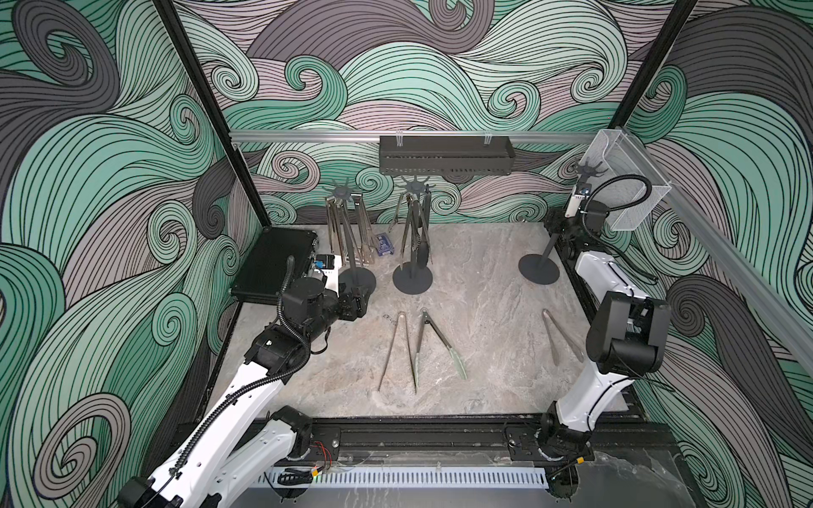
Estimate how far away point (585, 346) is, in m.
0.562
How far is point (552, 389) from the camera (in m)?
0.836
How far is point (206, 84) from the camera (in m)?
0.850
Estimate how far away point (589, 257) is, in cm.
65.5
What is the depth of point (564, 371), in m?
0.871
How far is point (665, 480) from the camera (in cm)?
69.7
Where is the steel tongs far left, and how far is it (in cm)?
(334, 203), 73.2 cm
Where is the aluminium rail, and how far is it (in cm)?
(236, 136), 96.5 cm
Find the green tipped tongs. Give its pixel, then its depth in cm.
(425, 317), 96.1 cm
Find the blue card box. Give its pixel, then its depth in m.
(384, 245), 1.147 m
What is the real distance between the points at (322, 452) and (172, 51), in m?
1.047
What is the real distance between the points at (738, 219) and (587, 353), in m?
0.429
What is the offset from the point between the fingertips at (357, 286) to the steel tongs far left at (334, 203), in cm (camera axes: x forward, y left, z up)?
-0.9, 5.2, 19.7
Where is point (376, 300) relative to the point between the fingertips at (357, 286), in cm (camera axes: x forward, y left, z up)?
27.6, -2.4, -7.9
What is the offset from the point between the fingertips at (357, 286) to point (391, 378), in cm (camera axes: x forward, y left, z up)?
11.7, -8.1, -27.1
